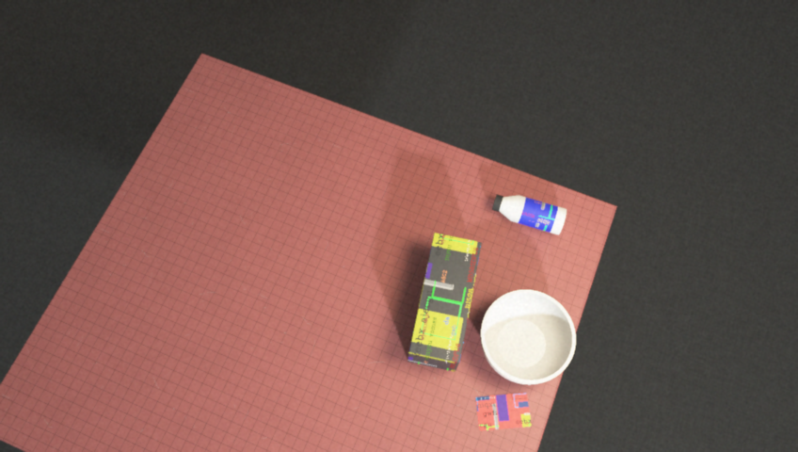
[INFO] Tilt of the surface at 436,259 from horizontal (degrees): 0
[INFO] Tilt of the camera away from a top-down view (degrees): 21
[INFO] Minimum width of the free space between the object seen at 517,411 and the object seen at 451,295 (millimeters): 54
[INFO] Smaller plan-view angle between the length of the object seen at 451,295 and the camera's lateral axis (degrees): 78
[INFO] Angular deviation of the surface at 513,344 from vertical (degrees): 90
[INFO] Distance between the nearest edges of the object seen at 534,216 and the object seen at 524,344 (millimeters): 133
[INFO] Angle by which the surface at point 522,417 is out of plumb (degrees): 90
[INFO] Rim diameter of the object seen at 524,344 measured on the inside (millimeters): 142
